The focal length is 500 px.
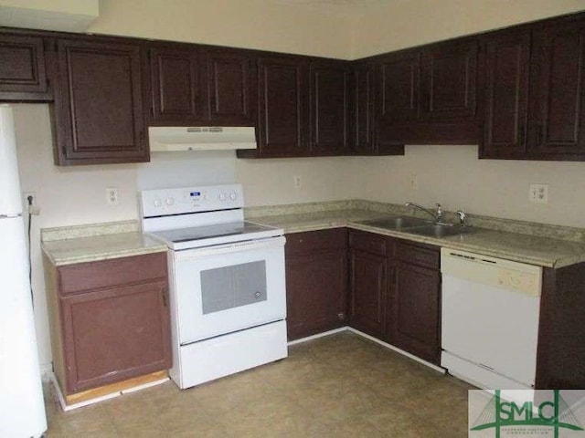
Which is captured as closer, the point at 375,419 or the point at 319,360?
the point at 375,419

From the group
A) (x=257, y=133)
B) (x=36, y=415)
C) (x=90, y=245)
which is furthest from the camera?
(x=257, y=133)

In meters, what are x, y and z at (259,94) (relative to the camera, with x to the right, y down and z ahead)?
(-0.24, -0.90, 3.57)

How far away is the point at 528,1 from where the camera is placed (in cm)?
291

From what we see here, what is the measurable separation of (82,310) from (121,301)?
21 centimetres

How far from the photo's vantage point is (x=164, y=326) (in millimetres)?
3088

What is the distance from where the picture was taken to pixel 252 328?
130 inches

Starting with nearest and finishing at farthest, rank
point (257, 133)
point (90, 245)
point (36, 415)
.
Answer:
point (36, 415) < point (90, 245) < point (257, 133)

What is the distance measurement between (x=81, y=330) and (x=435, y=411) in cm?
204

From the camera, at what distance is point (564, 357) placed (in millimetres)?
2637

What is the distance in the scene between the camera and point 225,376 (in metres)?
3.23

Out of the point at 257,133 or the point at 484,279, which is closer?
the point at 484,279

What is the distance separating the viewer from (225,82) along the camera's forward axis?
11.2 feet

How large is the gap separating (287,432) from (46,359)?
1.74 metres

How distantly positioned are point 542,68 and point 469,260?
112 cm

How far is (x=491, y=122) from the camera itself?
2.97 meters

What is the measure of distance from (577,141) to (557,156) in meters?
0.12

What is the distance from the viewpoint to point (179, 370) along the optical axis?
307 cm

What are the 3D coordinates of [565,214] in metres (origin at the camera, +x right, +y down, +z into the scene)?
(1.62, -0.02, 2.95)

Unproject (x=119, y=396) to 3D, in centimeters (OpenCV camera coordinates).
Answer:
(-106, 108, 303)

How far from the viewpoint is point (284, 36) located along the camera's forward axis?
3861 millimetres

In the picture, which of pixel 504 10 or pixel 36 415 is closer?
pixel 36 415

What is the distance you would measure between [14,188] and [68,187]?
2.76 ft
